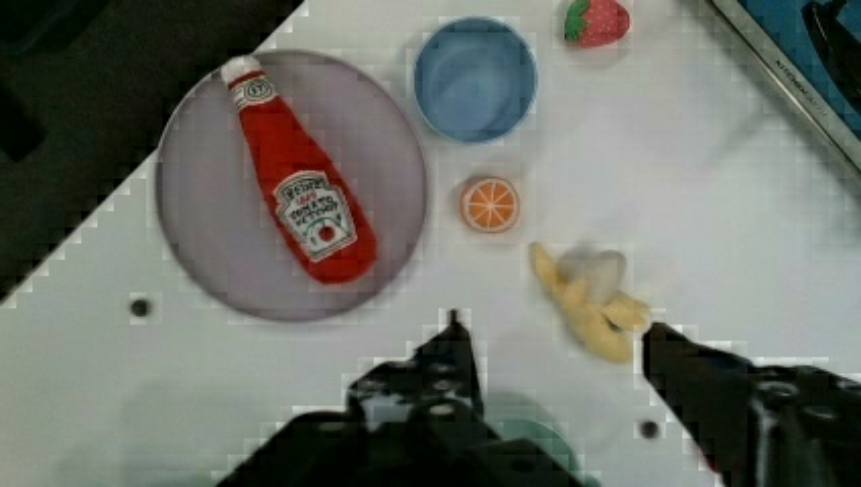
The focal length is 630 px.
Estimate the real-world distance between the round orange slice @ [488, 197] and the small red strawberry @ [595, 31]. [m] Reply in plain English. Around 0.182 metres.
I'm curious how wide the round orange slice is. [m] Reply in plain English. Approximately 0.053 metres.
